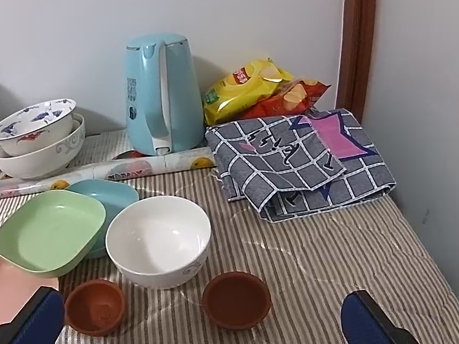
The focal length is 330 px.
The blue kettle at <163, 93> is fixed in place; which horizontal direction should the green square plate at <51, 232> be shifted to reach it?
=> right
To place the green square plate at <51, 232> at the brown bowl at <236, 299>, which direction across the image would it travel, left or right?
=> right
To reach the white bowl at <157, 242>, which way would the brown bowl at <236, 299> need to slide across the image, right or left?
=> left
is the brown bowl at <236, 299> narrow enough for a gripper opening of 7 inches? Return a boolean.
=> True
